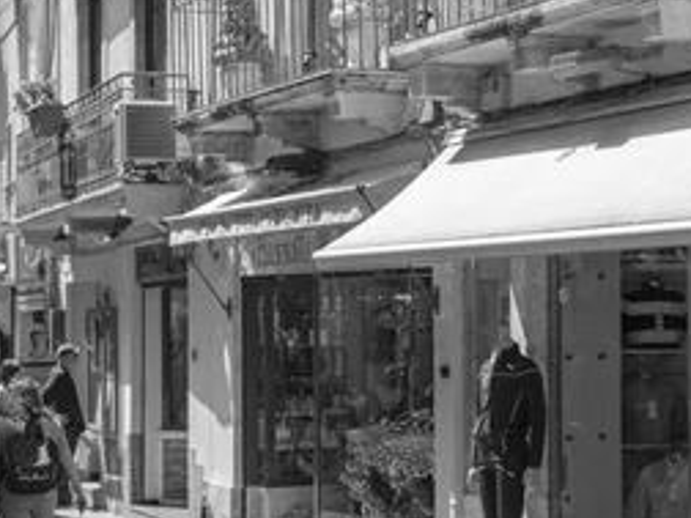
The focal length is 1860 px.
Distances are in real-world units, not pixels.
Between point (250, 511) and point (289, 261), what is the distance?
216cm

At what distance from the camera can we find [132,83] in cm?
1738

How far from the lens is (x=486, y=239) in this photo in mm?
9480

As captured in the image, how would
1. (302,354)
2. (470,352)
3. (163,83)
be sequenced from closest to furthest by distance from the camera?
(470,352), (302,354), (163,83)

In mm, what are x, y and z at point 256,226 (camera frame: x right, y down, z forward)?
(-623, -229, 13049)

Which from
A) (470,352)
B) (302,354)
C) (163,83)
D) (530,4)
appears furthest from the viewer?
(163,83)

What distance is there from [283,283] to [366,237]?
3.95 meters

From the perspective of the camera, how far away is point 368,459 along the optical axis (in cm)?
1320

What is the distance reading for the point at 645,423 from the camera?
1078cm

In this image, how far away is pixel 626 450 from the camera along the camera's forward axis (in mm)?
10928

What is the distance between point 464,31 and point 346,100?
194 centimetres

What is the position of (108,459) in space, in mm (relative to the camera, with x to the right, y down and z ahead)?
(-2358, 1993, 18521)

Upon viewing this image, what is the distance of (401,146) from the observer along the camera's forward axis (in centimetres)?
1256

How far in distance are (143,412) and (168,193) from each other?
8.10ft

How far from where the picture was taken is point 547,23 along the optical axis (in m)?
9.66

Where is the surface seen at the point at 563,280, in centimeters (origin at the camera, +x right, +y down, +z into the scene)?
(127, 12, 1110)

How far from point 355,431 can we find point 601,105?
4053 mm

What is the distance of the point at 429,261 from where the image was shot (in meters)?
9.99

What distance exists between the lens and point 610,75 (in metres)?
10.1

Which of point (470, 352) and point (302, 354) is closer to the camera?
point (470, 352)

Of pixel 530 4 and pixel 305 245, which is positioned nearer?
pixel 530 4

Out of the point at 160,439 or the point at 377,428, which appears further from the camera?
the point at 160,439

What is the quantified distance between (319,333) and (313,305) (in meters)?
0.22
